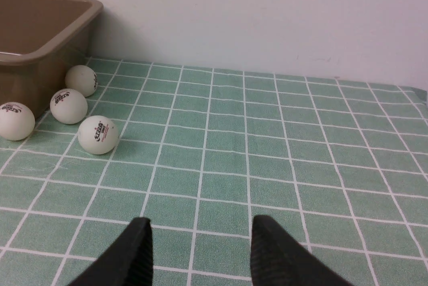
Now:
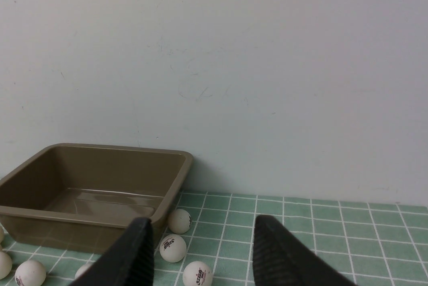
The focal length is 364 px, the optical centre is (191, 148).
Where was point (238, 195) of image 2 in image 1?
[160, 64]
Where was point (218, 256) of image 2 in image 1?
[130, 120]
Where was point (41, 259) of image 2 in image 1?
out of view
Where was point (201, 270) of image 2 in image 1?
[101, 124]
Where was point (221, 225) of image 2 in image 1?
[136, 91]
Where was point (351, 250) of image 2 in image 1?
[284, 117]
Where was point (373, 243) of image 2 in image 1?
[309, 111]
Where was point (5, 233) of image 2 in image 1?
out of view
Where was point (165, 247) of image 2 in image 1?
[57, 101]
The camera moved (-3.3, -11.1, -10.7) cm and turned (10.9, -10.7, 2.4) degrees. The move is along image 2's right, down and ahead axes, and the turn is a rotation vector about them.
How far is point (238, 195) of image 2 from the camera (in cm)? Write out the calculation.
In image 1: (160, 64)
Lens distortion: small
With the camera's turn undone = (160, 64) rotated by (-10.9, 10.7, -2.4) degrees = (226, 135)
Disparity in y = 135 - 195 = -60 px
Pixels from centre = 135 - 148 = -13 px
Depth = (focal length * move down - pixels from centre * move ahead) / disparity = (364 * (-11.1) - (-13) * (-10.7)) / (-60) = (-4040.4 - 139.1) / (-60) = -4179.5 / (-60) = 69.7 cm
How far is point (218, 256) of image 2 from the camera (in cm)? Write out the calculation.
In image 1: (130, 120)
Lens distortion: small
With the camera's turn undone = (130, 120) rotated by (-10.9, 10.7, -2.4) degrees = (199, 191)
Disparity in y = 191 - 256 = -65 px
Pixels from centre = 191 - 148 = 43 px
Depth = (focal length * move down - pixels from centre * move ahead) / disparity = (364 * (-11.1) - 43 * (-10.7)) / (-65) = (-4040.4 - (-460.1)) / (-65) = -3580.3 / (-65) = 55.1 cm
